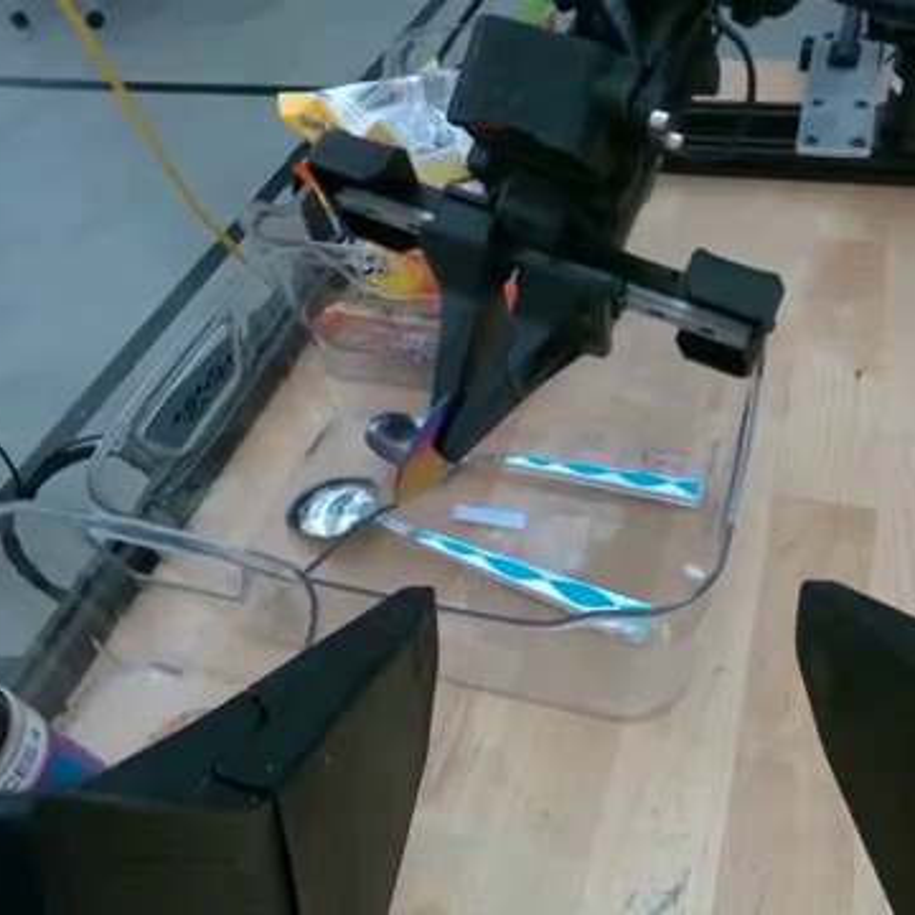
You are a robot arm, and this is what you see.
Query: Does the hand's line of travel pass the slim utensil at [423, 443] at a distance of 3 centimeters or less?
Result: No
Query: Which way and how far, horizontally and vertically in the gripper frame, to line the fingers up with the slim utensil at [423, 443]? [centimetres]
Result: left by 5.2 / down by 4.0
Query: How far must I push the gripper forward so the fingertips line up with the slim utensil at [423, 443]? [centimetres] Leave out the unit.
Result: 18.9
